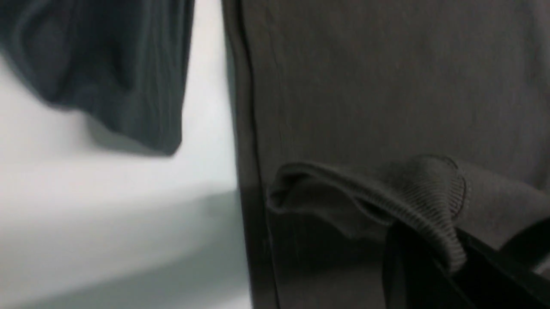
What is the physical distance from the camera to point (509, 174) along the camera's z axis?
10.77 inches

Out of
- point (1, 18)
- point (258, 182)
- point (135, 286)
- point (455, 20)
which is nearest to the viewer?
point (1, 18)

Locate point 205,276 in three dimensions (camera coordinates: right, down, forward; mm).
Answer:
(-34, 57, 188)

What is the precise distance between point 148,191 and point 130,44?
0.213ft

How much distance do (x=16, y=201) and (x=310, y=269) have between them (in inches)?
5.53

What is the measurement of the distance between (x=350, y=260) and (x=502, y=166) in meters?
0.137

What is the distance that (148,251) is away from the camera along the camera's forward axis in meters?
0.177

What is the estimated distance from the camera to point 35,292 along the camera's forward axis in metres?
0.160

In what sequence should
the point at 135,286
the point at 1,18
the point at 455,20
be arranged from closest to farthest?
the point at 1,18, the point at 135,286, the point at 455,20

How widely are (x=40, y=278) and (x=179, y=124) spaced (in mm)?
85

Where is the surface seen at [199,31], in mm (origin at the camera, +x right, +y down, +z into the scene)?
(-37, -60, 184)

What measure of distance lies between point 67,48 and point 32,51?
0.013 m

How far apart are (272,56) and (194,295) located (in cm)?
12.5

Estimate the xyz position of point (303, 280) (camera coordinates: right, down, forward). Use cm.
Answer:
(1.5, 6.5, 20.9)

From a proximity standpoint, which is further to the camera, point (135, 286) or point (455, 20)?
point (455, 20)

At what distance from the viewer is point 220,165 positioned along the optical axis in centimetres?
19.0

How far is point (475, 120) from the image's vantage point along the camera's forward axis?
0.259m

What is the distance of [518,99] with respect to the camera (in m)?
0.275

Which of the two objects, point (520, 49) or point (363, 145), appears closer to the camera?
point (363, 145)

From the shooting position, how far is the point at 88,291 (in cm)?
16.8

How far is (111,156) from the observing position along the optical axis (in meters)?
0.170

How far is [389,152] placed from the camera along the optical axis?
0.758ft
